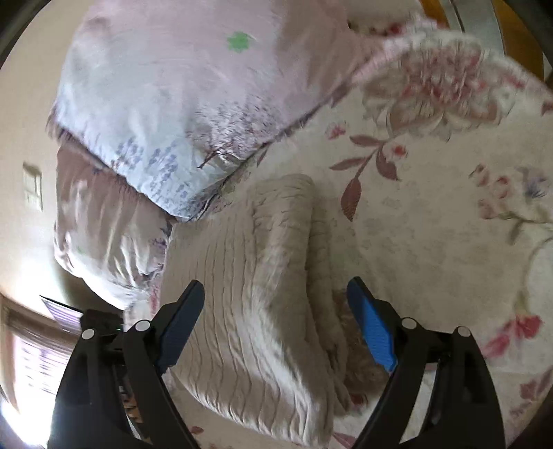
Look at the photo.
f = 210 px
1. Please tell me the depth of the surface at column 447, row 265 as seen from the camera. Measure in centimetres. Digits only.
9.6
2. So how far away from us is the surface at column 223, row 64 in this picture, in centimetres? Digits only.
16.9
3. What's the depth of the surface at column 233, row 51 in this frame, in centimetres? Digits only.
16.0
